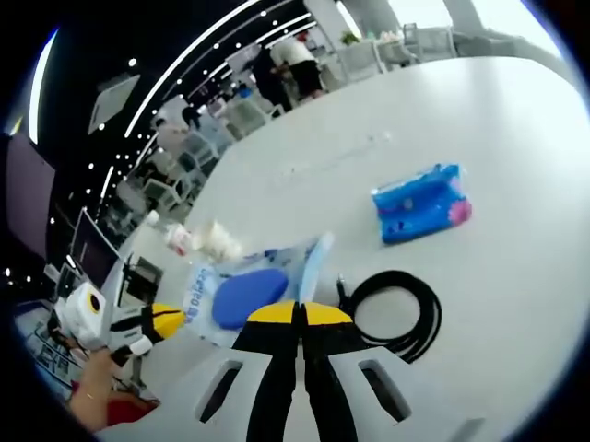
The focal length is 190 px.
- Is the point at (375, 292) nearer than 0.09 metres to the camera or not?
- No.
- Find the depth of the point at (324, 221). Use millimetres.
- Estimated at 308 millimetres.
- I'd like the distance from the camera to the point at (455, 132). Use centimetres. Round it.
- Roughly 26 centimetres.
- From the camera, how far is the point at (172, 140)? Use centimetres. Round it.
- The point at (172, 140) sits about 262 centimetres away.
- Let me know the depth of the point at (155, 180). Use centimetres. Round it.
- Roughly 199 centimetres.
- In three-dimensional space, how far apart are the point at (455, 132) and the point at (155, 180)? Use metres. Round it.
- Close to 2.78 metres.
